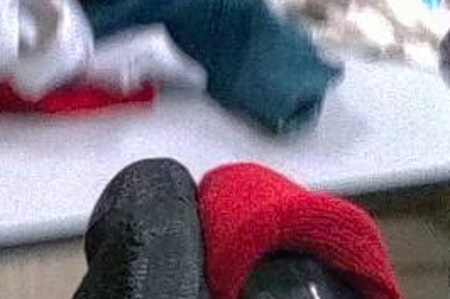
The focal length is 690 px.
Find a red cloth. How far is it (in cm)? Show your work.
Pixel: (259, 213)
Endpoints: (206, 242), (388, 257)
Size in pixels = √((388 - 206)² + (257 - 242)²) = 183 px
True size ≈ 1.8 cm
Distance from the camera = focal length · true size / size in pixels = 690 · 1.8 / 183 = 6.8 cm
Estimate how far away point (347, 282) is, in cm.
6.7
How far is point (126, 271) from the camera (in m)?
0.065
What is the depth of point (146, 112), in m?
0.527
